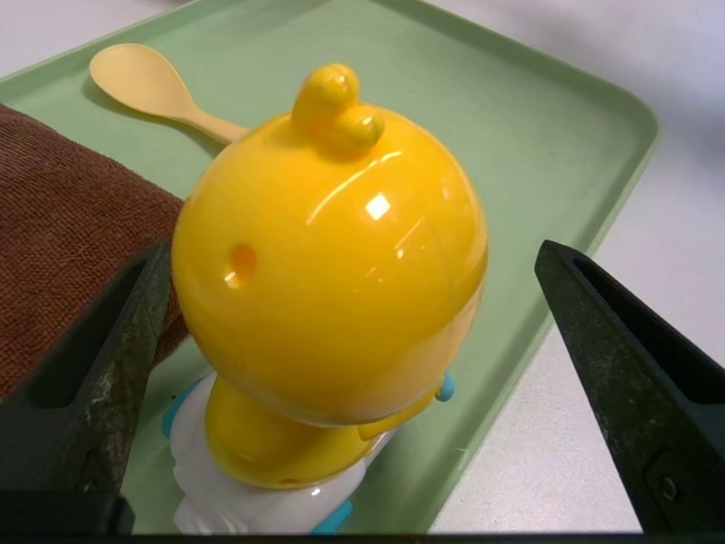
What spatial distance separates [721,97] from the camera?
0.35 metres

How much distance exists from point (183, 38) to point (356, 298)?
288 millimetres

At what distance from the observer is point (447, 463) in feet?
0.54

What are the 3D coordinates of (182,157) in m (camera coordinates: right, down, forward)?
(-0.088, -0.056, 0.228)

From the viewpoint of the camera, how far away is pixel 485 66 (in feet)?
1.06

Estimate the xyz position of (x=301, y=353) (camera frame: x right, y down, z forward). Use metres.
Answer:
(-0.009, 0.011, 0.067)

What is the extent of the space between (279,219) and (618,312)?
0.07m

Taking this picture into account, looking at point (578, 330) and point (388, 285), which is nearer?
point (388, 285)

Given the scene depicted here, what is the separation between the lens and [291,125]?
6.7 centimetres

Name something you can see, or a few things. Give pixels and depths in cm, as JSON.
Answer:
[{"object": "duck", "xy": [329, 250], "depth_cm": 6.4}, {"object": "spoon", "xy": [148, 82], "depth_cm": 25.1}, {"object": "tray", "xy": [510, 98], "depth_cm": 30.6}]

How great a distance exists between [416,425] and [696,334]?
0.447ft

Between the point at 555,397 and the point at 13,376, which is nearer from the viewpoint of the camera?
the point at 13,376

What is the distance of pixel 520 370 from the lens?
0.616 feet

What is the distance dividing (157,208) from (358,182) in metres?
0.10

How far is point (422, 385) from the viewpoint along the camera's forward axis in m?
0.08

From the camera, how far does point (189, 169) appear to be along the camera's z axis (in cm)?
22.4

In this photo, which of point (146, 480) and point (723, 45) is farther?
point (723, 45)

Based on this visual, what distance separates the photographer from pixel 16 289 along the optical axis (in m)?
0.11
